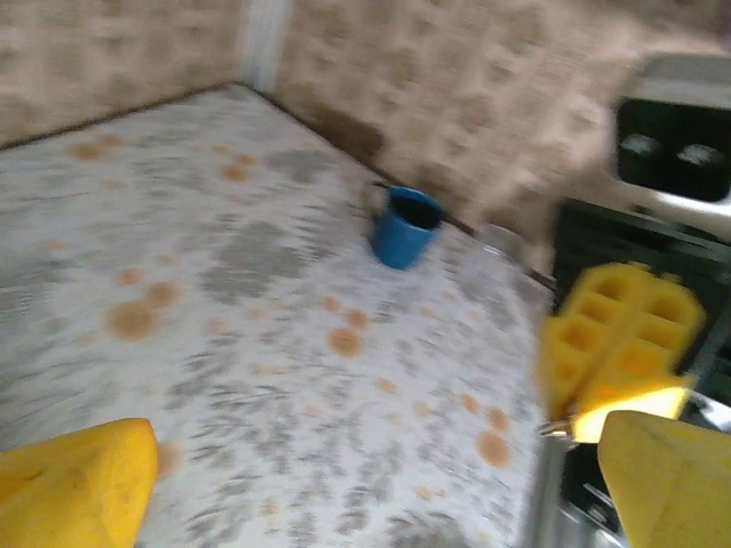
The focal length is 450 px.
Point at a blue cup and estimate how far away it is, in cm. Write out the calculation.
Position in the image: (396, 246)
Opposite edges: (387, 265), (421, 192)
Size in the image = sqrt((421 - 387)**2 + (265 - 192)**2) = 81 px
Actual size ~ 11.5 cm
Depth = focal length * actual size / size in the image = 450 * 11.5 / 81 = 63.9 cm
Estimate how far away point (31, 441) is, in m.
0.337
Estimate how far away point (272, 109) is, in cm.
80.0
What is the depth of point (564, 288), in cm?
17.6
